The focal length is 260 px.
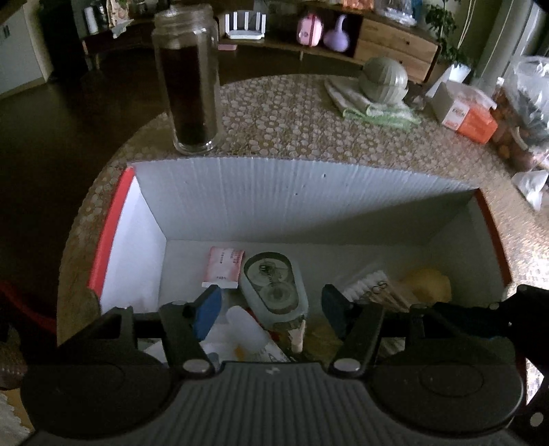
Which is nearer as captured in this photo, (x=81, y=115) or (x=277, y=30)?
(x=81, y=115)

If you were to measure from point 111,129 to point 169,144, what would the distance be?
114.3cm

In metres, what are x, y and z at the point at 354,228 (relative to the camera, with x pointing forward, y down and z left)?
(0.223, 0.000, -0.074)

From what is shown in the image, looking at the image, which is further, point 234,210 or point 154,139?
point 154,139

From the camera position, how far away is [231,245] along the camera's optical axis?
0.789 feet

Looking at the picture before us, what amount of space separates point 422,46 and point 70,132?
2.16 m

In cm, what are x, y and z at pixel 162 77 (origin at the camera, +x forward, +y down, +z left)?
(21.6, -15.7, 11.4)

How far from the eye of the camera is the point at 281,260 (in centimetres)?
16.8

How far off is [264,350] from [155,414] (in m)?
0.13

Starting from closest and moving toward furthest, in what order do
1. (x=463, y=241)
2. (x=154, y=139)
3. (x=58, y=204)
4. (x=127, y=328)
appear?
(x=127, y=328), (x=463, y=241), (x=154, y=139), (x=58, y=204)

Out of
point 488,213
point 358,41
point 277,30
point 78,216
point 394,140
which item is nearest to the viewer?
point 488,213

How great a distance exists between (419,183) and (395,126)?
265mm

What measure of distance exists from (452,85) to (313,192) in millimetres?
460

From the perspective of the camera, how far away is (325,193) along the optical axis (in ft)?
0.60

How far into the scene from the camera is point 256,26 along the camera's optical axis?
1300 mm

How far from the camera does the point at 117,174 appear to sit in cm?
28.5

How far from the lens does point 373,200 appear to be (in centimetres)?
18.9

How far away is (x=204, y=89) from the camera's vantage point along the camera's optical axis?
0.24 m

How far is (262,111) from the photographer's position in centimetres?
35.9

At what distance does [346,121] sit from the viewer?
14.39 inches

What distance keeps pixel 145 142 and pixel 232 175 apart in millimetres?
227

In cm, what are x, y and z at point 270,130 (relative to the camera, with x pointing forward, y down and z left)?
(33.8, -13.6, 0.3)
